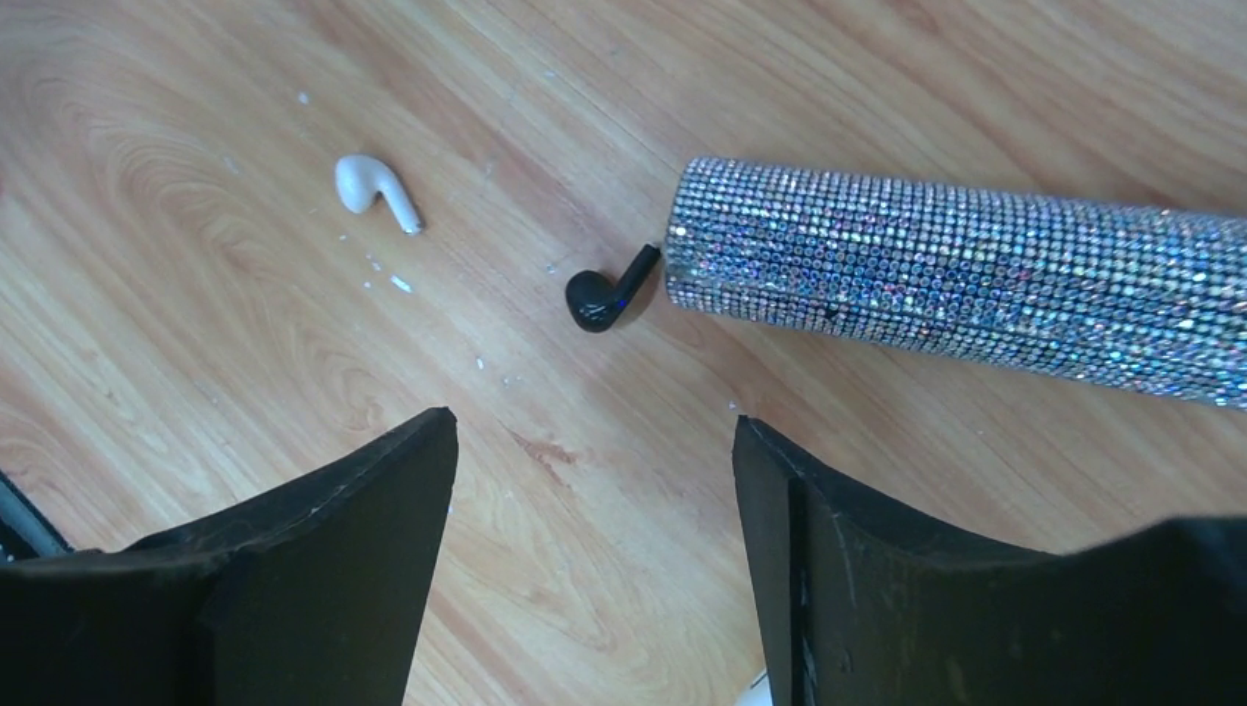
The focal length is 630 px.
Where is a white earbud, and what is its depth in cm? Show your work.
Location: (365, 180)
Endpoints: (336, 174), (412, 204)
Span in the image = √((412 - 336)² + (204 - 174)²) = 82 px
Real span ≈ 2.5 cm
Distance from the camera = focal length × real span / span in the image = 630 × 2.5 / 82 = 19.2 cm
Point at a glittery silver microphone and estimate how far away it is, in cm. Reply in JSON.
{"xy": [1080, 290], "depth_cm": 12.3}
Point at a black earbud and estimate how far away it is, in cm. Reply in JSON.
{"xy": [599, 300], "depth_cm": 18.1}
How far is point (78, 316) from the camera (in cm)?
25.8
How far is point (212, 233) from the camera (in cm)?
23.0
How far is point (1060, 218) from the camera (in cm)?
12.7
